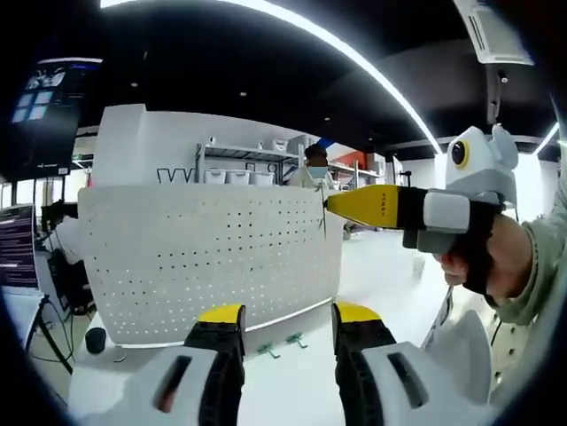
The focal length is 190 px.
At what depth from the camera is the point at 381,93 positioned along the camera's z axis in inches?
88.13

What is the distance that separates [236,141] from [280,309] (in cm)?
293.8

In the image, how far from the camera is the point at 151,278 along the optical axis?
0.952 ft

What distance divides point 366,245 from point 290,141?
2.413 m

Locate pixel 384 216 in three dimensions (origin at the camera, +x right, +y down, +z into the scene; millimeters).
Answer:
(59, 0, 102)

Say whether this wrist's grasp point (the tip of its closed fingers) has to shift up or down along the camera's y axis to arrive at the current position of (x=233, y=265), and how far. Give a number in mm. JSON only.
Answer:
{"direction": "down", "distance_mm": 56}

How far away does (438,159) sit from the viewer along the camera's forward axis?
3.955 m

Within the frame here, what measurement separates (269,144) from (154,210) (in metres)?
3.190

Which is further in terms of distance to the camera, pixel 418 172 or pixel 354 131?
pixel 418 172

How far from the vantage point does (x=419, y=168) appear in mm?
4508

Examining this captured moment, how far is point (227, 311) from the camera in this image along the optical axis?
91 mm

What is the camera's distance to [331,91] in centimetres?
233.2

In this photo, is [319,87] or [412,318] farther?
[319,87]

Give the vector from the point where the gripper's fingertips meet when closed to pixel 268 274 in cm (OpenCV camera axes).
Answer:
(-4.1, 9.0, 32.0)

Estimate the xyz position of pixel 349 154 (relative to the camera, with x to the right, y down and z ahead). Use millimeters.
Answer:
(1627, -1605, 4483)

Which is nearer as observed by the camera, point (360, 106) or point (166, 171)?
point (166, 171)

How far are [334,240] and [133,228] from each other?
0.536m

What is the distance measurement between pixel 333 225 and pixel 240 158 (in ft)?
8.658

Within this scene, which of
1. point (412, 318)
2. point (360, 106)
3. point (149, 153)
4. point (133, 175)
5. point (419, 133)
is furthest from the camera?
point (419, 133)

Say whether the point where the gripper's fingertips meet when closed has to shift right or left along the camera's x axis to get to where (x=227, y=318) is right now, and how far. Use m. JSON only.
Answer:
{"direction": "left", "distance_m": 0.028}

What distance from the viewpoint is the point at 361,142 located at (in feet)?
13.814

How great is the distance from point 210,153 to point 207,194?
2.386 m

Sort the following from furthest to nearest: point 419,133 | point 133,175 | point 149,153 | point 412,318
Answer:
point 419,133
point 149,153
point 133,175
point 412,318

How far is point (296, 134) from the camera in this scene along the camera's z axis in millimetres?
3527

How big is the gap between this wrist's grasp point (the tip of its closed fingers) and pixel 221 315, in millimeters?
50

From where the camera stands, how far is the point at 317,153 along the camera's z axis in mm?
1605

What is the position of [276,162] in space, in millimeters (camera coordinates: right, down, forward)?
(-179, -988, 3332)
